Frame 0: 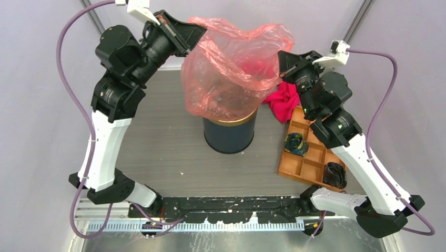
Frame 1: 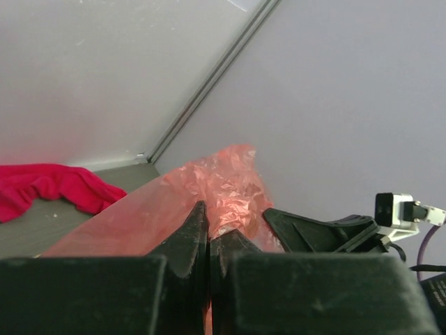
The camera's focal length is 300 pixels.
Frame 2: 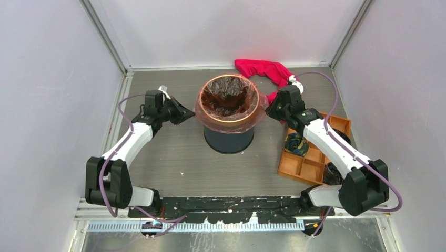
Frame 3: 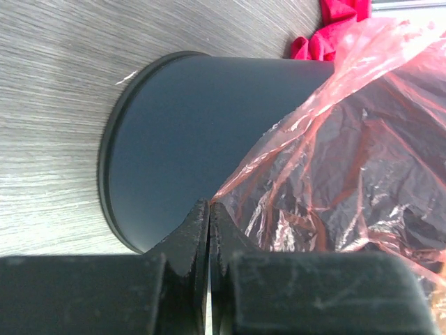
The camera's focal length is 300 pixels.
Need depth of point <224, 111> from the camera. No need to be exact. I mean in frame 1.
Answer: 92 centimetres
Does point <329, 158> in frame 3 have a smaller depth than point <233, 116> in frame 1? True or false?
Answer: true
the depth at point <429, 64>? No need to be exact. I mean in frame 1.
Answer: 64 centimetres
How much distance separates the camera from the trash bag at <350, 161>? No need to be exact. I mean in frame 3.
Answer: 14 centimetres
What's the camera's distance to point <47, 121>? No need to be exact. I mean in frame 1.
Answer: 65 centimetres
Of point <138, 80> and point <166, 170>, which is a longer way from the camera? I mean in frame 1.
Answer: point <166, 170>
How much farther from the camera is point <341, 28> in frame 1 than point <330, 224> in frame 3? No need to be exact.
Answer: 59 centimetres
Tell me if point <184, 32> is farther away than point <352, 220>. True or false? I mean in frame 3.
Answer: true
